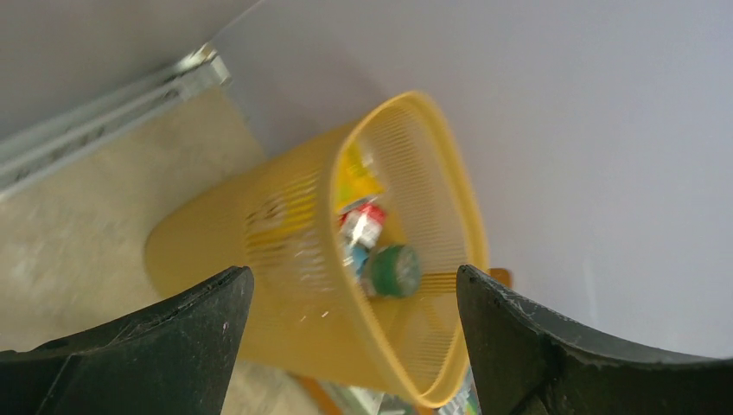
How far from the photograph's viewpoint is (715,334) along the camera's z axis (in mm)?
486

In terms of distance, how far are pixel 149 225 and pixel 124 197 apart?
40 millimetres

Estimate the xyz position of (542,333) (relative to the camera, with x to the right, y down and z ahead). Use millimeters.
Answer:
(37, 26, 80)

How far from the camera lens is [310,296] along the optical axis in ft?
0.888

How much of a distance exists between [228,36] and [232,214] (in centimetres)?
32.3

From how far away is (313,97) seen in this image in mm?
513

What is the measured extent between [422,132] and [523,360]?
0.344 m

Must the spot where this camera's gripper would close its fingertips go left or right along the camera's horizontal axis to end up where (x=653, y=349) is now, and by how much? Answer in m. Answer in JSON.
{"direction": "right", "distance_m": 0.061}

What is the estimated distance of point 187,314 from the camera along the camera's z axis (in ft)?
0.310

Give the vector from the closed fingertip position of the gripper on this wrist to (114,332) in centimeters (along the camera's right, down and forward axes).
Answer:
(-4.8, 0.2, -6.9)

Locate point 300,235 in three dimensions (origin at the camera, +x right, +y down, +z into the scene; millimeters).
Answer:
(-49, 16, 254)

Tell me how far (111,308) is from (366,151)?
316 millimetres

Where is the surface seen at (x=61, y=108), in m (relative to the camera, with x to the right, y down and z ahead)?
(-0.306, -0.102, 0.364)

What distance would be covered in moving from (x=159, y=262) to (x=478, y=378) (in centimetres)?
37.3

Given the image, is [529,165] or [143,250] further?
[529,165]

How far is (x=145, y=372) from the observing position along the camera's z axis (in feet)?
0.254

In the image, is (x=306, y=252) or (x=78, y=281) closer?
(x=306, y=252)

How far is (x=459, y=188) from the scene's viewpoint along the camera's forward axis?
1.413 feet

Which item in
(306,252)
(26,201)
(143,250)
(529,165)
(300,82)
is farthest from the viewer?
(300,82)

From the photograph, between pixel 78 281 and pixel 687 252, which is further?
pixel 687 252

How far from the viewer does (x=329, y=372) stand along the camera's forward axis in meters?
0.318

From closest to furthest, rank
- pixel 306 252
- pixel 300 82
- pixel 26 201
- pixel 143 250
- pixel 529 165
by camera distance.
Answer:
pixel 306 252
pixel 26 201
pixel 143 250
pixel 529 165
pixel 300 82

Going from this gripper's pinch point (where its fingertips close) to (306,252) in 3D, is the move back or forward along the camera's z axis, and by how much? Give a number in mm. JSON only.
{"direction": "forward", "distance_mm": 104}

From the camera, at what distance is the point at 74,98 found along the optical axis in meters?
0.368

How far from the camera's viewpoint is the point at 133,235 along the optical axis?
1.332ft

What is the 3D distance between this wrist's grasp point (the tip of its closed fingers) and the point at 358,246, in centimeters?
25.2

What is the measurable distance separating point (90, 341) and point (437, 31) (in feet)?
1.340
